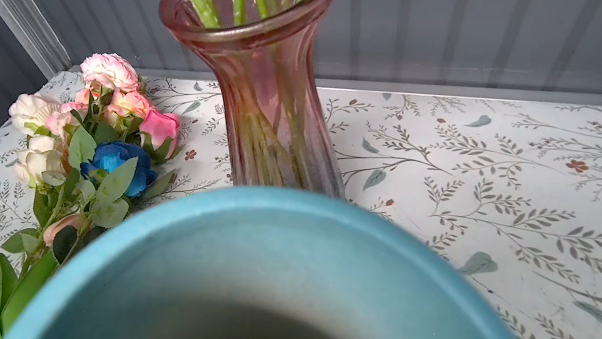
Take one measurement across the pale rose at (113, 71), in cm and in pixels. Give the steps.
True size ≈ 6.8 cm
Edges: (80, 68), (136, 74)
Size in pixels = √((136 − 80)² + (74 − 68)²) = 56 px
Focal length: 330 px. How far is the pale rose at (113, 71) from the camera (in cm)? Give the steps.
Distance = focal length × true size ÷ size in pixels = 330 × 6.8 ÷ 56 = 40.1 cm
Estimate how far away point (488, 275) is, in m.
0.274
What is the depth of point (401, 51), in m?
0.417
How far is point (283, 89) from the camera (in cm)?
19.4
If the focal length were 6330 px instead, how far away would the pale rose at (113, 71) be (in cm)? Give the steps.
Distance = focal length × true size ÷ size in pixels = 6330 × 6.8 ÷ 56 = 768.6 cm
